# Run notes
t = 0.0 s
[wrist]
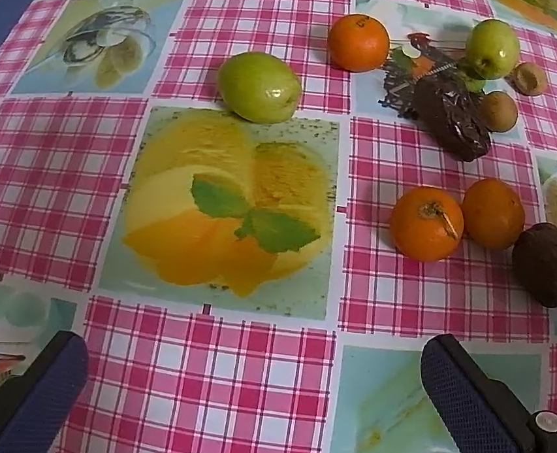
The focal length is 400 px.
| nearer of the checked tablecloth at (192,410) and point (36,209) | The checked tablecloth at (192,410) |
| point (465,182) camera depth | 208 mm |
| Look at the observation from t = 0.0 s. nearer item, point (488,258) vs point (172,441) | Point (172,441) |
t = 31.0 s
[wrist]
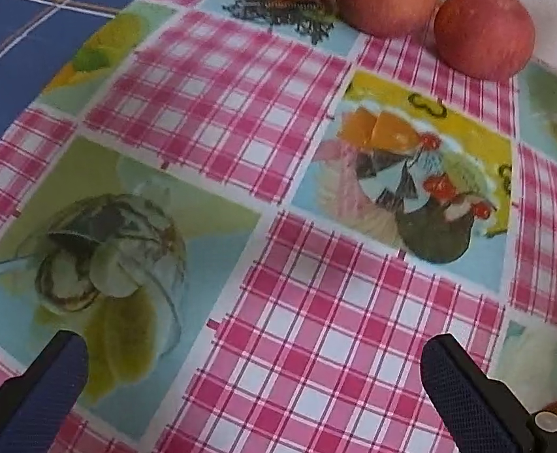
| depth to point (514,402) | 73 mm |
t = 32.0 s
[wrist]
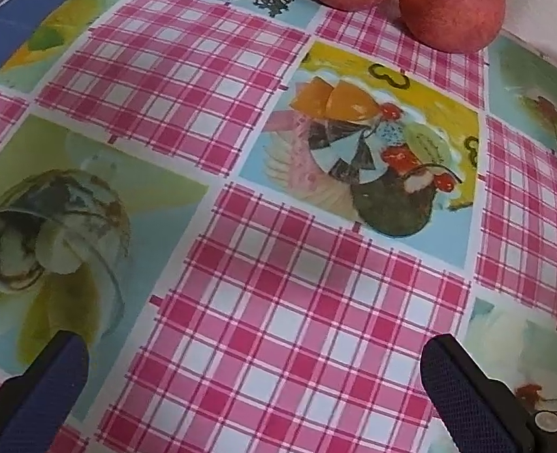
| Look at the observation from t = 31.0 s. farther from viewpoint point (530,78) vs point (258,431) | Point (530,78) |
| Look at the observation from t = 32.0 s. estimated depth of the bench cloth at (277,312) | 155 mm |
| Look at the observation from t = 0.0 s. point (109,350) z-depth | 171 mm |
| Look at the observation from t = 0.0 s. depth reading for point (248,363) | 170 mm |
